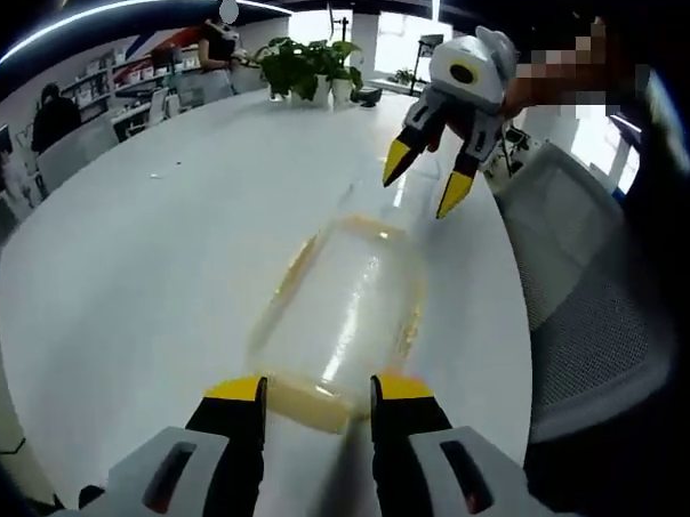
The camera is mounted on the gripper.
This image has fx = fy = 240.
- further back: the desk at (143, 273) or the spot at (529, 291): The spot at (529, 291)
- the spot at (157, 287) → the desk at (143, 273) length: 3.3cm
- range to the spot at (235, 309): 17.8cm
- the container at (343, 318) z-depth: 18.5cm
